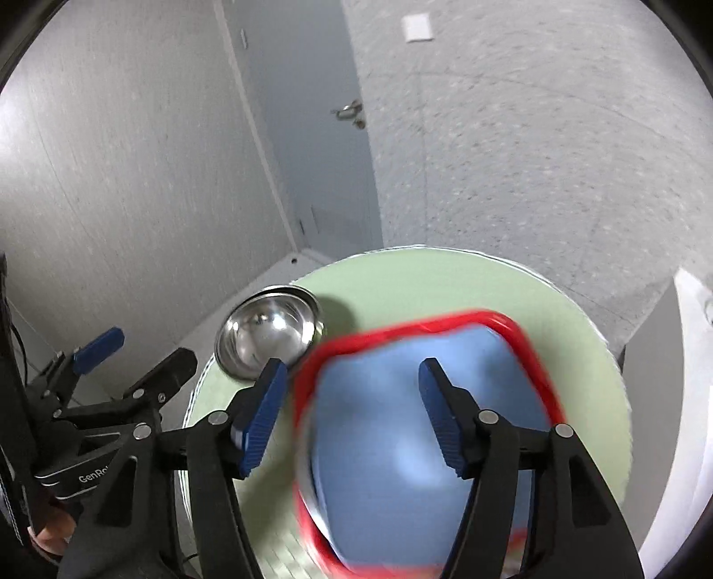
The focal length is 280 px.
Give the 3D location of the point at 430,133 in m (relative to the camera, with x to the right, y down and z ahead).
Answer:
(0.254, -0.536, 0.767)

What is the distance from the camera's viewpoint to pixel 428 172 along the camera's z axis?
885 mm

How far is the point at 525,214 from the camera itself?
2.297ft

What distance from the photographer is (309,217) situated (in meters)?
1.952

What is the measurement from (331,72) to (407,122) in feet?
1.583

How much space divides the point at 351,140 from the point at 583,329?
1216 mm

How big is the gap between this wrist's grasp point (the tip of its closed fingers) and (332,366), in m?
0.118

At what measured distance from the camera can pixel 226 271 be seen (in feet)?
6.285

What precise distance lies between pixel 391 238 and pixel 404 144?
490mm

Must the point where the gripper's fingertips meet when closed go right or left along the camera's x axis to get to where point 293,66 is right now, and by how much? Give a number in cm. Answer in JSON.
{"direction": "left", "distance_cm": 29.8}

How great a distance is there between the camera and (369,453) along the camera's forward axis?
178 millimetres

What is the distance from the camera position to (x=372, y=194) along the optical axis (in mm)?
1328

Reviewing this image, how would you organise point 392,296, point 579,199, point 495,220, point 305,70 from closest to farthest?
1. point 392,296
2. point 579,199
3. point 495,220
4. point 305,70

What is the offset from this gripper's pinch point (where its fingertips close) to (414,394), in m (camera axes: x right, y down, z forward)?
(0.046, 0.039, 0.069)

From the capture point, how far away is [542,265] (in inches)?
29.72

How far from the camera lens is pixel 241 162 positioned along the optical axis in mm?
1626

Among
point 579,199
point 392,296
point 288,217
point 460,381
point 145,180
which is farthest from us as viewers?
point 288,217

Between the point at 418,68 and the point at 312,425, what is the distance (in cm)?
92.8

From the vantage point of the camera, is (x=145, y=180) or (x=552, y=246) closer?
(x=552, y=246)

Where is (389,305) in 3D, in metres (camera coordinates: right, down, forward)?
(0.053, 0.013, 0.400)

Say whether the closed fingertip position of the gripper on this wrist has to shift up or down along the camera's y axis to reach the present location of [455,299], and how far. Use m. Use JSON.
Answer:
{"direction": "up", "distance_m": 0.033}

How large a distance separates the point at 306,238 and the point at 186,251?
0.979m

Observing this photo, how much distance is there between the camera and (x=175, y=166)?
4.214 feet

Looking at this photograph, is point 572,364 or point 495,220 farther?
point 495,220

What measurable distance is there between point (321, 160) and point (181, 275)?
1.211 m

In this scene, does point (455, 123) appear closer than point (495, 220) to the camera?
Yes

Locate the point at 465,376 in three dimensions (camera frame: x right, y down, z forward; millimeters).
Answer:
(89, 63, 199)
